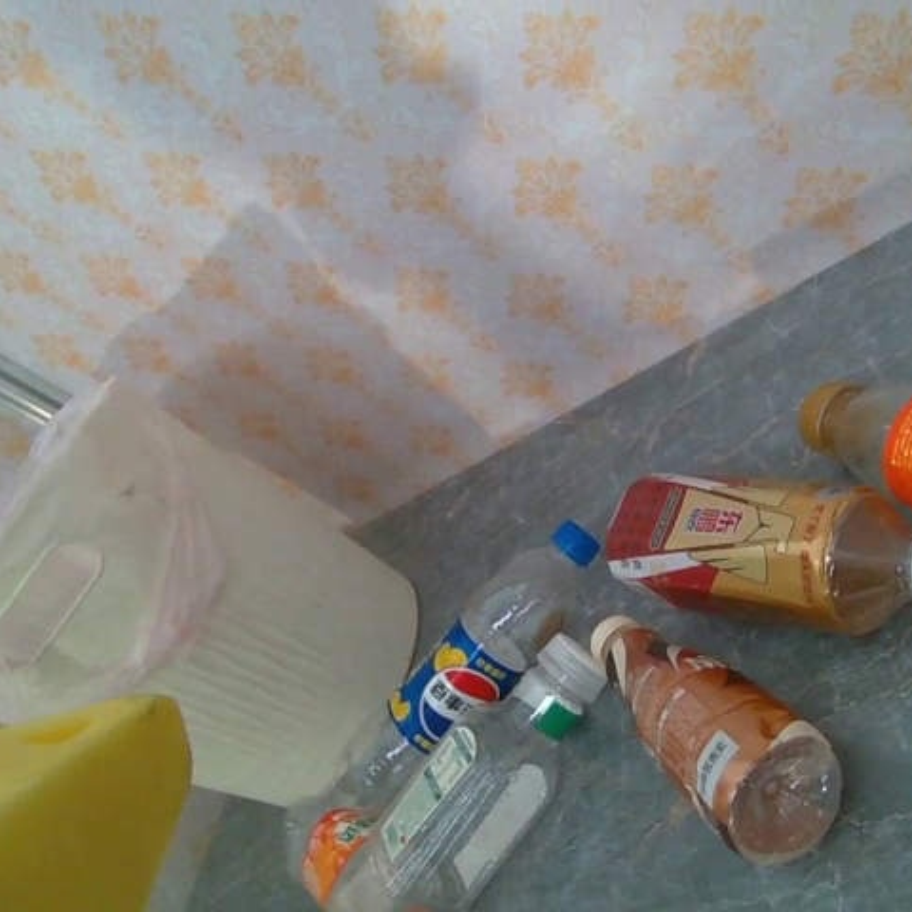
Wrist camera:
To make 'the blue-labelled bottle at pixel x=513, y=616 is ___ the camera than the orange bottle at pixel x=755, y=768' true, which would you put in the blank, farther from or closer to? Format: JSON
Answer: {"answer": "farther from"}
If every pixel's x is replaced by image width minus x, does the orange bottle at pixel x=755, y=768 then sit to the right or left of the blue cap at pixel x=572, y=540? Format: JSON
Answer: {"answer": "left"}
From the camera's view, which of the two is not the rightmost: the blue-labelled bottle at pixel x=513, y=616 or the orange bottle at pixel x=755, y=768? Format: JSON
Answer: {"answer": "the blue-labelled bottle"}
